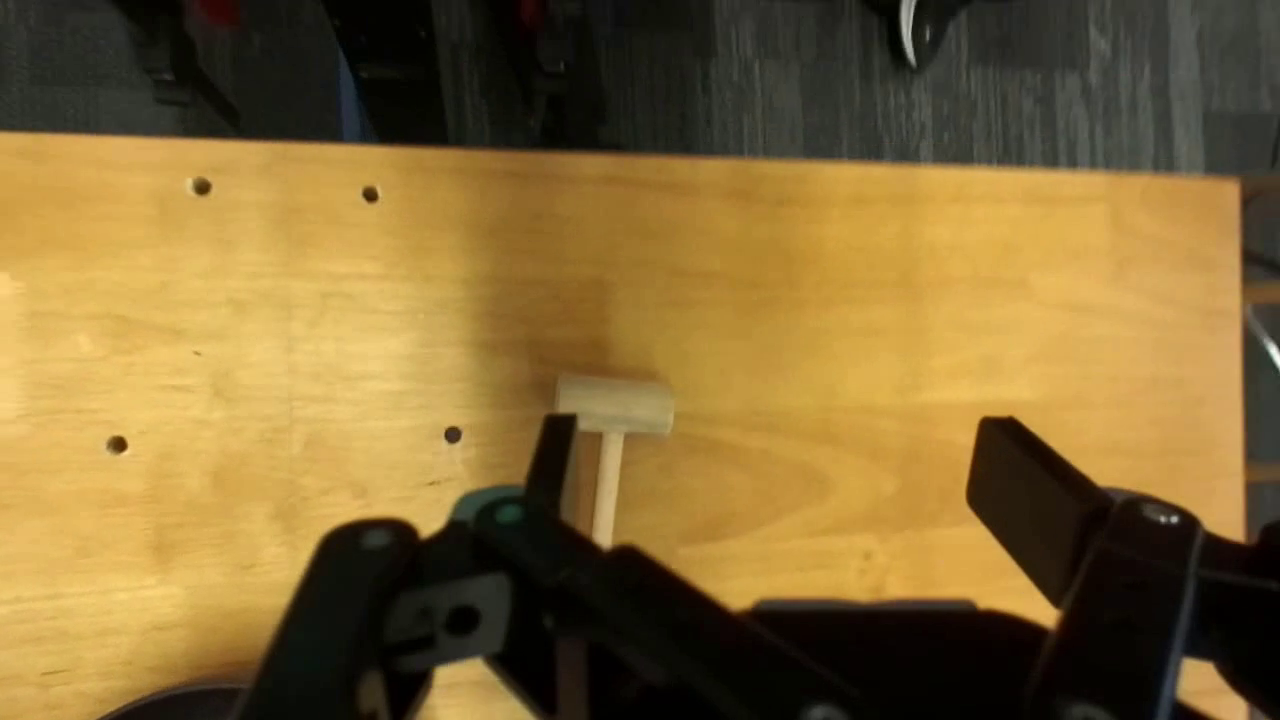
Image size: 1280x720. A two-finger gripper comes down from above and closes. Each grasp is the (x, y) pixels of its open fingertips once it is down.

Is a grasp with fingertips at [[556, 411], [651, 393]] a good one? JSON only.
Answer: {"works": false, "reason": "finger_hits_object"}

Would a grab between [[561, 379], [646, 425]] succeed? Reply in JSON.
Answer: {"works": false, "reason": "too_narrow"}

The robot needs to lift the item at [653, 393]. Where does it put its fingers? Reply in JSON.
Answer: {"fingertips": [[605, 447], [614, 359]]}

